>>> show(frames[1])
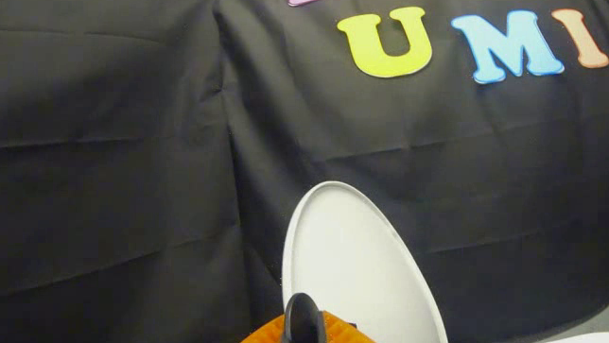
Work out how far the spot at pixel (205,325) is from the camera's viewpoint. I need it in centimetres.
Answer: 80.1 cm or so.
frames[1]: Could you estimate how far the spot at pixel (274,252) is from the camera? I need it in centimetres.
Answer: Estimated at 107.0 cm.
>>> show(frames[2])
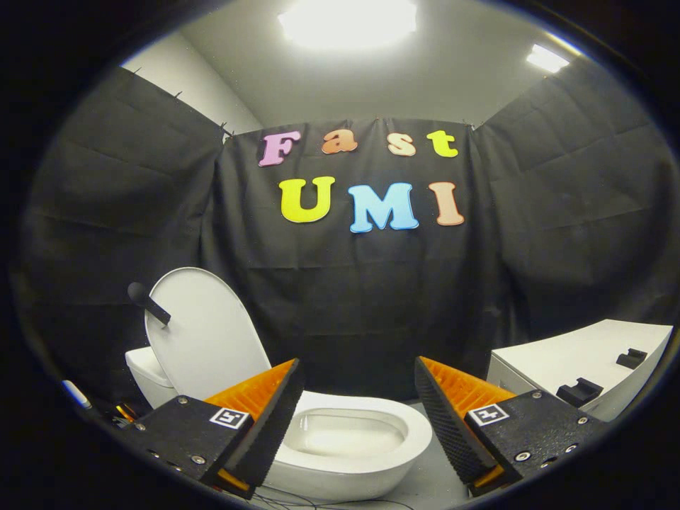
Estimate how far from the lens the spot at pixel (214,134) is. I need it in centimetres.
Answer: The depth is 124.1 cm.
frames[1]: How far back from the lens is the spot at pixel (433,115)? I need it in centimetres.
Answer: Approximately 91.1 cm.
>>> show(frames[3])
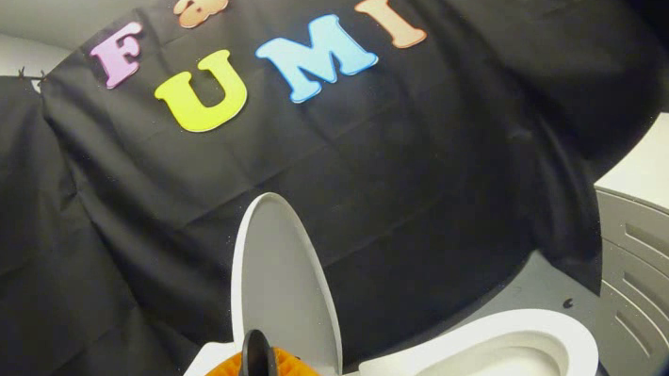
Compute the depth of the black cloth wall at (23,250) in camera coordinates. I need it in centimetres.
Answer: Roughly 54.8 cm.
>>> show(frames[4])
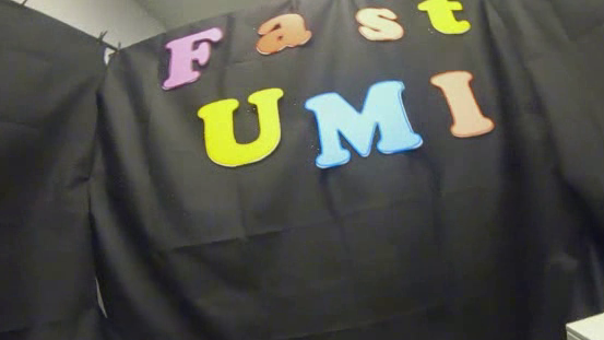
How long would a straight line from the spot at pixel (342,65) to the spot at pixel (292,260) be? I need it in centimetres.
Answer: Close to 81.4 cm.
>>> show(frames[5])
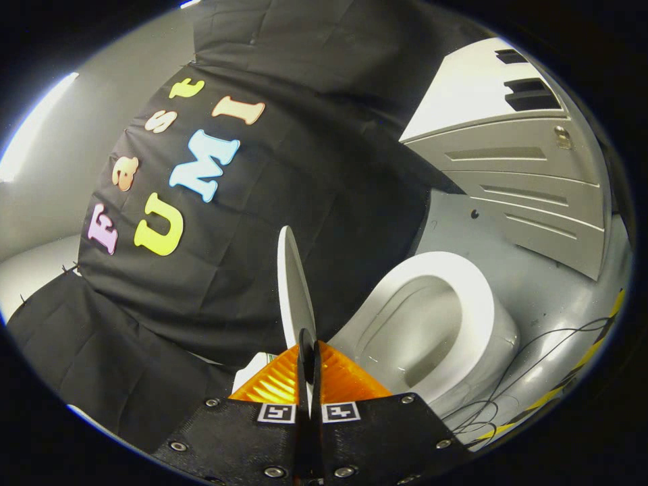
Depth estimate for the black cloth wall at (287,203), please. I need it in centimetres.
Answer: The camera is 104.7 cm from the black cloth wall at (287,203).
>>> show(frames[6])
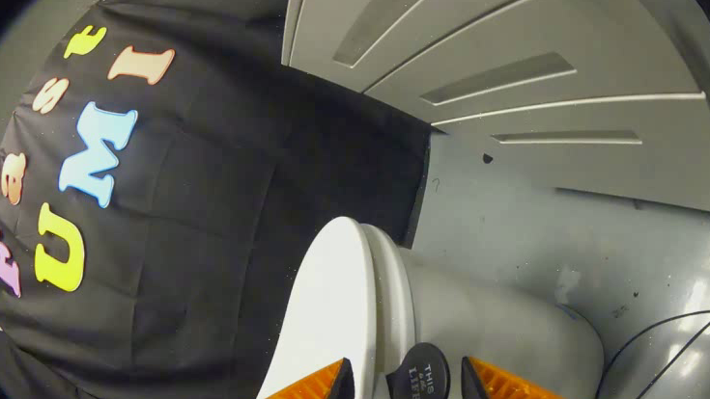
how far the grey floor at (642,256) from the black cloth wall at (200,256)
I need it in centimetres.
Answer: Looks like 117.9 cm.
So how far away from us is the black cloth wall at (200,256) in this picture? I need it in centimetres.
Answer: The black cloth wall at (200,256) sits about 95.2 cm away.
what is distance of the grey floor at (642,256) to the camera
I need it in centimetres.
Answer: Somewhere near 38.0 cm.
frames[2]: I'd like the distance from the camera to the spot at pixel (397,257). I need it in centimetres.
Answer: The depth is 117.1 cm.
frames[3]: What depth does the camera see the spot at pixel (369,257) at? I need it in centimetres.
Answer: Its depth is about 106.8 cm.
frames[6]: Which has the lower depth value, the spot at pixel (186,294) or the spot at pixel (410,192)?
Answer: The spot at pixel (186,294) is nearer.
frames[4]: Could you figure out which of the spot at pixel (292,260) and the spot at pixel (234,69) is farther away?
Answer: The spot at pixel (234,69) is more distant.
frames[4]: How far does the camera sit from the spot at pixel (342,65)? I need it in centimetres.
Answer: Roughly 128.1 cm from the viewpoint.
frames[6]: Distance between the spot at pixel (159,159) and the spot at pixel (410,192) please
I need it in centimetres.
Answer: Roughly 97.4 cm in a straight line.
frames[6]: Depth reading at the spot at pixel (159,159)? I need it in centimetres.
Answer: 93.9 cm from the camera.
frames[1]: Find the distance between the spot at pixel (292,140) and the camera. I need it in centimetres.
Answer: It's 103.8 cm away.
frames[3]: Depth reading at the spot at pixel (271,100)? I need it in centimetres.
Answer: 100.0 cm from the camera.
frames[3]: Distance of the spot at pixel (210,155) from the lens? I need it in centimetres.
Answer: Somewhere near 96.7 cm.
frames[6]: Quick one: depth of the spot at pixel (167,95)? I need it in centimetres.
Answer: The spot at pixel (167,95) sits about 96.4 cm away.
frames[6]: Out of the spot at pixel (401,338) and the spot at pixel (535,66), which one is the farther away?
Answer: It's the spot at pixel (535,66).
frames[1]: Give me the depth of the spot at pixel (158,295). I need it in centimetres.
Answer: I'd estimate 71.4 cm.
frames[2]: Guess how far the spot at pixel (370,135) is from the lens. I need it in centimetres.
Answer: Maybe 127.6 cm.
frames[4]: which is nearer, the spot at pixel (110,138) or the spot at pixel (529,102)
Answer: Looks like the spot at pixel (529,102).
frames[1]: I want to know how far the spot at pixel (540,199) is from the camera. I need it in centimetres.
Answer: The camera is 81.2 cm from the spot at pixel (540,199).
